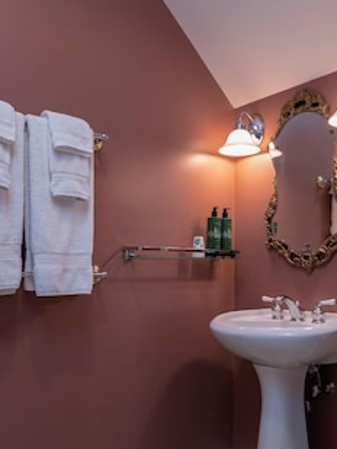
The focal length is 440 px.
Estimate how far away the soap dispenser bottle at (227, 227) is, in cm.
207.4
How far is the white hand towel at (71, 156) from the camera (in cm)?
150.8
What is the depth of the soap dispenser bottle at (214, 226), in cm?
204.3
